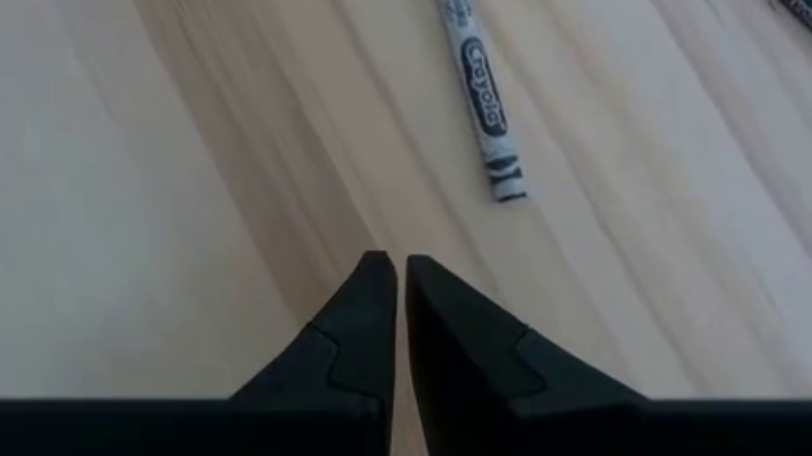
shift to point the gripper at the grey crayon (centimeters): right 2.2 / up 3.0
the grey crayon depth estimate (centimeters): 16.5
